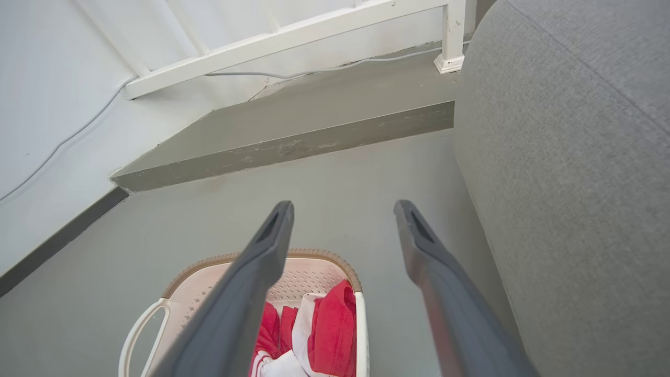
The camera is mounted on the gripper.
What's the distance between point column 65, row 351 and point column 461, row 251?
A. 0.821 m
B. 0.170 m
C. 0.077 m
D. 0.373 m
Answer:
A. 0.821 m
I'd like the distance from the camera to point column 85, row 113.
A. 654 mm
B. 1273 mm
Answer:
A. 654 mm
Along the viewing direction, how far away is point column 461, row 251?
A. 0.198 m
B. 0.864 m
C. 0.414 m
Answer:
C. 0.414 m
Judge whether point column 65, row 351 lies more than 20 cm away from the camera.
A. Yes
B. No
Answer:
A. Yes
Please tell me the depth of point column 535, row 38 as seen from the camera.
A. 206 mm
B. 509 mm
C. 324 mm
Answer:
A. 206 mm
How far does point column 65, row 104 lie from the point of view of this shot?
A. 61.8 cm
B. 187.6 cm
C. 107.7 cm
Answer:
A. 61.8 cm
